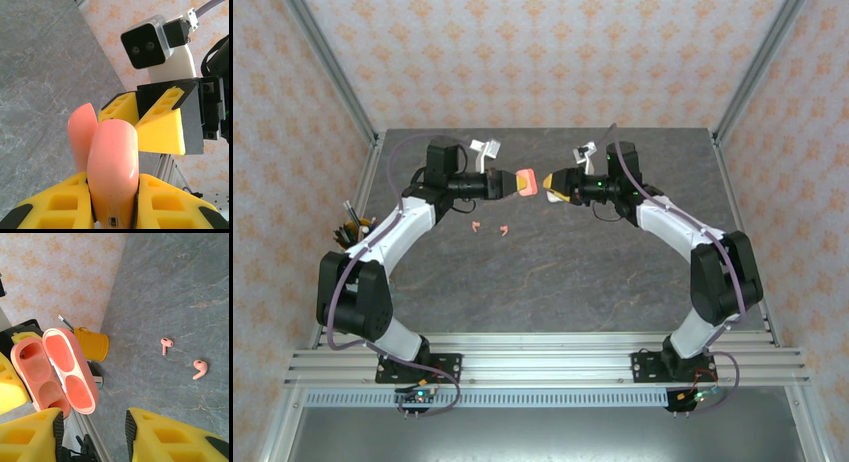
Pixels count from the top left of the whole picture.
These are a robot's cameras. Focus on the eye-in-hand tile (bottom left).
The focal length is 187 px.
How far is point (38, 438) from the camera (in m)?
0.062
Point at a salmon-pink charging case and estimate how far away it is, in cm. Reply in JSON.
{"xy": [54, 371], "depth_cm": 12.9}
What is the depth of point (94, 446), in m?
0.548
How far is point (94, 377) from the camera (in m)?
0.574
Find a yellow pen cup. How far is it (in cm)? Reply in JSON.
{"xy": [91, 345], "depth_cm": 56.7}
